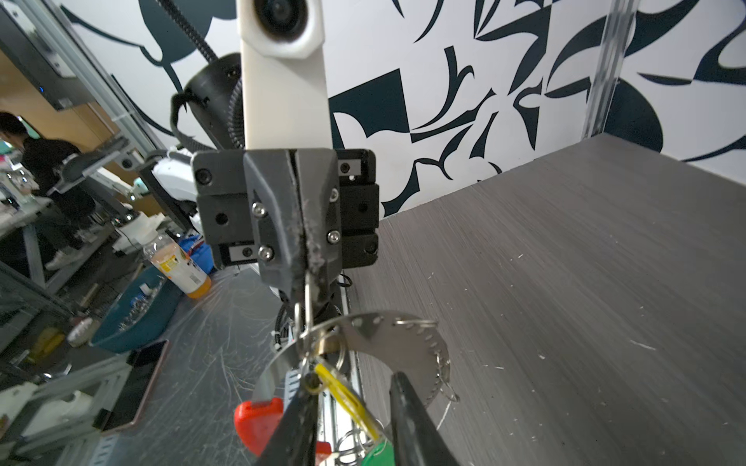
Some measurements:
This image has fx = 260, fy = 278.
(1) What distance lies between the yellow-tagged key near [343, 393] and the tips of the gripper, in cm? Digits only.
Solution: 0.6
